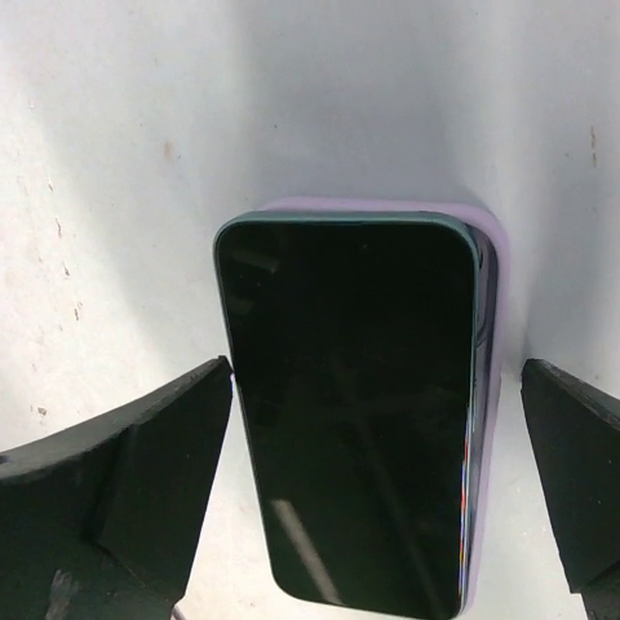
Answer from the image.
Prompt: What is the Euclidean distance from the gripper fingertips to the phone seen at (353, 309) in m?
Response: Close to 0.026 meters.

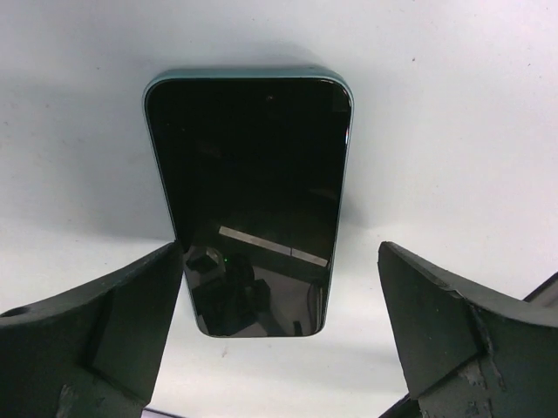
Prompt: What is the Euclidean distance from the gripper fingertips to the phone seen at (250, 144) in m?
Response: Close to 0.050 meters.

